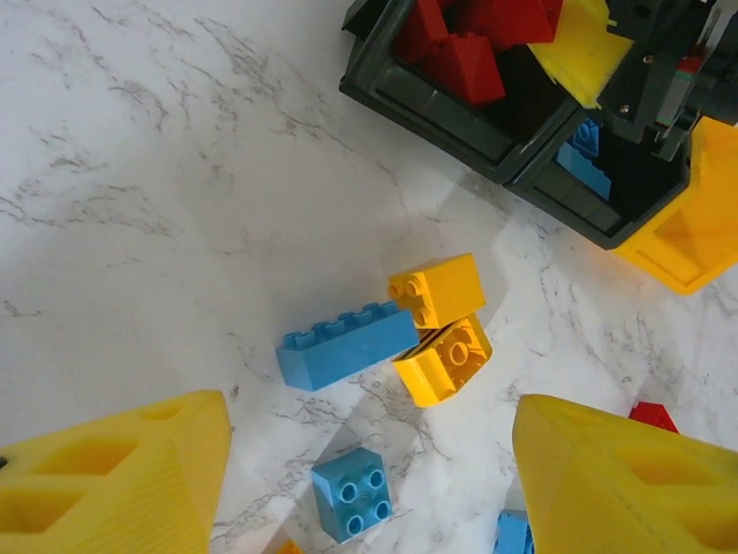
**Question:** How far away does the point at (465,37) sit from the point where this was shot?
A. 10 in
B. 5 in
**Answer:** A

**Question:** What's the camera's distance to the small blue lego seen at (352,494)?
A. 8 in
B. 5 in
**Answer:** A

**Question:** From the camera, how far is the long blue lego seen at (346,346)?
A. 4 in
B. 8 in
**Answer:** B

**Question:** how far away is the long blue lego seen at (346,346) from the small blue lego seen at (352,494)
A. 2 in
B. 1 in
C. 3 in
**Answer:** C

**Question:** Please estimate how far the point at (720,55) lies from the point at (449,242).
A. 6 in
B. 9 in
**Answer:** A

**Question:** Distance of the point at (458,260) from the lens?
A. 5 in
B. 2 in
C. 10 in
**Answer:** C

